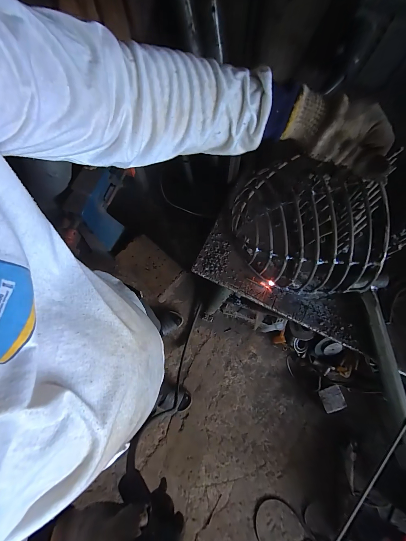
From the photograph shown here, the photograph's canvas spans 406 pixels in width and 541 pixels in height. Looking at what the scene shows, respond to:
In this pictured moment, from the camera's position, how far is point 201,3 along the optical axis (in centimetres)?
80.3

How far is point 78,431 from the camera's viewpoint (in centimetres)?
22.2

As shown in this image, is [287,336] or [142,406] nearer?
[142,406]

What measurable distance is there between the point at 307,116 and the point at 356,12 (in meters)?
0.336

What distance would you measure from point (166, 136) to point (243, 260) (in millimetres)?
217

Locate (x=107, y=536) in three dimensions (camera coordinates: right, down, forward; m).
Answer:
(-0.097, 0.269, 0.246)

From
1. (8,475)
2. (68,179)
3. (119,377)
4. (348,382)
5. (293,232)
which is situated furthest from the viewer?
(348,382)

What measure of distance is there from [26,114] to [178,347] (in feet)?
3.737

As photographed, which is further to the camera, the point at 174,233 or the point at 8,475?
the point at 174,233

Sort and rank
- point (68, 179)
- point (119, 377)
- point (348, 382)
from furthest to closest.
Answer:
point (348, 382)
point (68, 179)
point (119, 377)

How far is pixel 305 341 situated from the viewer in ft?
3.654

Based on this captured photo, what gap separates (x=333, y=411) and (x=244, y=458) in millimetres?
446

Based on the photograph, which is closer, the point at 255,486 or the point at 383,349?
the point at 383,349

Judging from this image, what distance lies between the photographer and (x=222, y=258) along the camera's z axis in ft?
1.317

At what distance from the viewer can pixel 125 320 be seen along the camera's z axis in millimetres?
291

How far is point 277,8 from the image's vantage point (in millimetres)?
789

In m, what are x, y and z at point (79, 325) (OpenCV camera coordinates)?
(-0.122, 0.054, 0.242)

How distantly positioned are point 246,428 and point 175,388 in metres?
0.369

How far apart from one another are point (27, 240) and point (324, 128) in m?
0.332

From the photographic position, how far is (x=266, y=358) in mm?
1209

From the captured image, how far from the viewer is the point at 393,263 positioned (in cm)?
41.7

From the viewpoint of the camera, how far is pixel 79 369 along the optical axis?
23.0cm

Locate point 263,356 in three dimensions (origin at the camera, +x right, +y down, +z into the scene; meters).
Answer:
(0.302, 0.427, 1.212)
